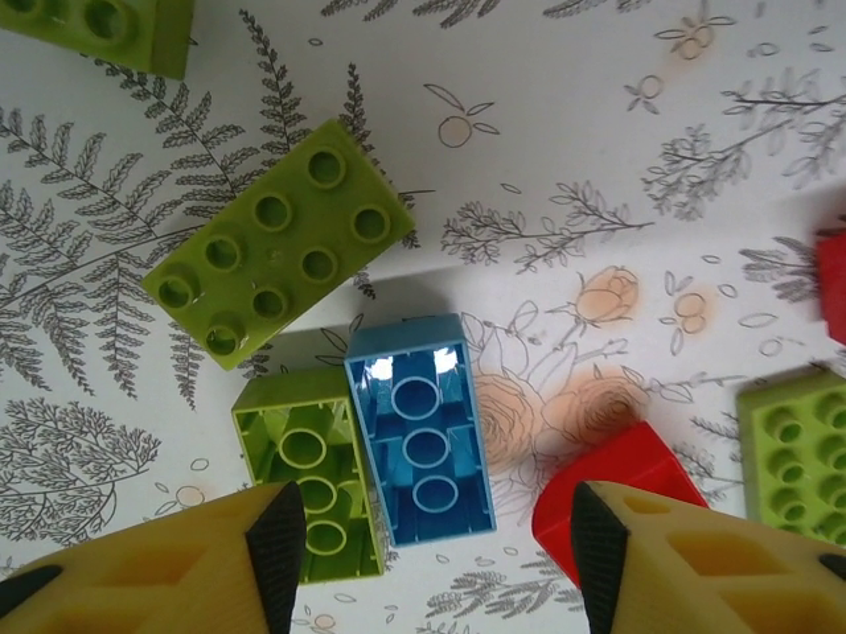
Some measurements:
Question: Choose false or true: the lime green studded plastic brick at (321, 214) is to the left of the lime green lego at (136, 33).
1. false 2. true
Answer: 1. false

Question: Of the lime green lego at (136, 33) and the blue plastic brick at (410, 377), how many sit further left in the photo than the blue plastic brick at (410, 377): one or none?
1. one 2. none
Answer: 1. one

